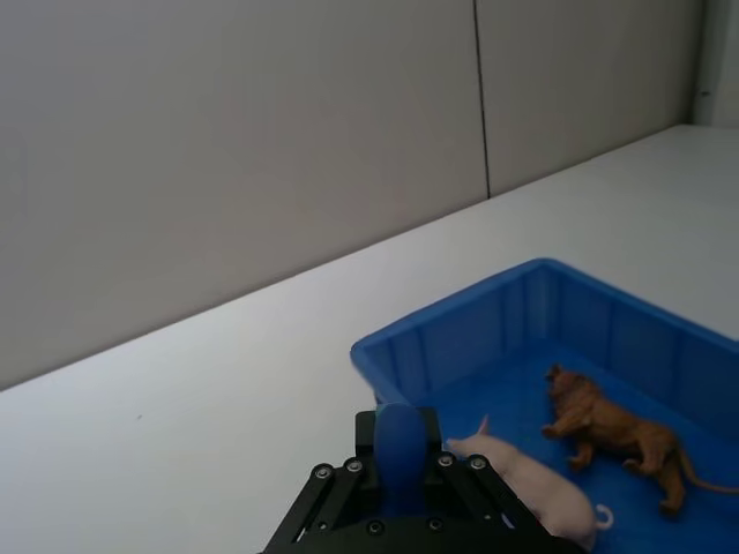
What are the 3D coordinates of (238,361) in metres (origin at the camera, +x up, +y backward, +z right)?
(-0.085, -0.421, -0.123)

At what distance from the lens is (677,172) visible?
2.063 feet

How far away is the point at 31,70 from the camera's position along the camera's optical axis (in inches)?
14.98

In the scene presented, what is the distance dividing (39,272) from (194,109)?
8.57 inches

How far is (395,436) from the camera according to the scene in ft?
0.493

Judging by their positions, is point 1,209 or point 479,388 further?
point 1,209

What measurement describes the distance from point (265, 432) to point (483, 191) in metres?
0.465

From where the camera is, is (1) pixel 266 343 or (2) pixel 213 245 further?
(2) pixel 213 245

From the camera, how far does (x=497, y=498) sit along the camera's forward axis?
0.438ft

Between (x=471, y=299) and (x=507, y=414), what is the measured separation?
8.3cm

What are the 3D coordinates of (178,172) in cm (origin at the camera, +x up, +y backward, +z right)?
(10.0, -46.2, -19.7)

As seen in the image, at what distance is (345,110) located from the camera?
52.3 centimetres

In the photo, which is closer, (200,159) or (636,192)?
(200,159)

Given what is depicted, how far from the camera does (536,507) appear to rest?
0.228 meters

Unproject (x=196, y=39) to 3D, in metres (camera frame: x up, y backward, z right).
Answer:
(0.220, -0.430, -0.166)

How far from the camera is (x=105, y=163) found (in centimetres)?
42.9

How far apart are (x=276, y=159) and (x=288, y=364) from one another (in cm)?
23.0

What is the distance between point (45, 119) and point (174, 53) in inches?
5.01

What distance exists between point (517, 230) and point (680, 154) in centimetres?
34.1

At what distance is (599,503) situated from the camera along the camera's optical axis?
0.250m

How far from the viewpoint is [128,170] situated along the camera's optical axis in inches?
17.32

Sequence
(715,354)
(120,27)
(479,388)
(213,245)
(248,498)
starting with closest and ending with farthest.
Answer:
(715,354)
(248,498)
(479,388)
(120,27)
(213,245)

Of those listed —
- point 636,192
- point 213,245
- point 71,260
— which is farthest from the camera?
point 636,192
